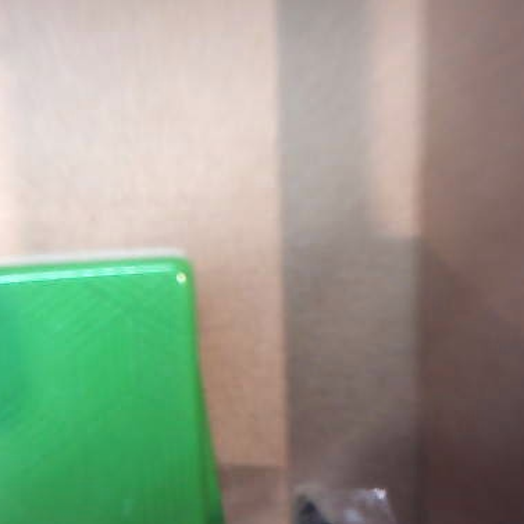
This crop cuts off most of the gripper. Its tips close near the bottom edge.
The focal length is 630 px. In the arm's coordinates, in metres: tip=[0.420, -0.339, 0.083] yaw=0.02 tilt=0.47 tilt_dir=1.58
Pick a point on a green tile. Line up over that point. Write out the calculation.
Green tile: pixel (84, 410)
Where the gripper would land: (115, 519)
Offset right in the picture ~ -0.004 m
Offset up in the picture ~ 0.020 m
Picture right, in the arm's axes = (cos(yaw), sin(yaw)) = (cos(0.02), sin(0.02)) = (1.000, 0.020)
Picture up, in the arm's axes = (-sin(yaw), cos(yaw)) = (-0.020, 1.000)
Move = offset right * picture right + offset up * picture up = -0.004 * (1.000, 0.020) + 0.020 * (-0.020, 1.000) = (-0.004, 0.020) m
Target = tip + move = (0.420, -0.339) + (-0.004, 0.020) = (0.416, -0.319) m
Length of the move = sqrt((-0.004)**2 + 0.020**2) = 0.02040 m
Already lined up (within 0.02 m)? 0.02040 >= 0.02, so no
